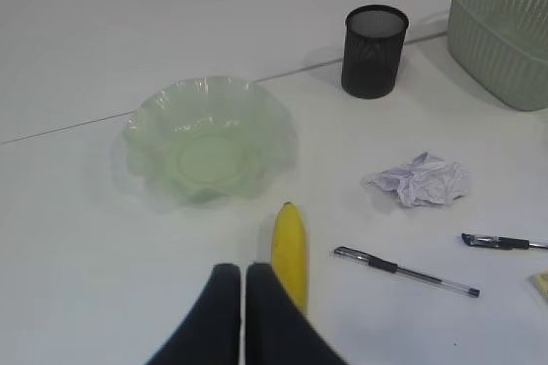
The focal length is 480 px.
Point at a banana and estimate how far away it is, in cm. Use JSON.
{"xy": [288, 236], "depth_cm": 52.8}
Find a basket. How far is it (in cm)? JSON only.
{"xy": [499, 21], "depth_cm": 77.9}
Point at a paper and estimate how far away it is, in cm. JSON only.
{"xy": [431, 180], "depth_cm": 56.2}
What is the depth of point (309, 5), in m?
0.895
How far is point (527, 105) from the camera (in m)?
0.667
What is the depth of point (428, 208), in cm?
58.4
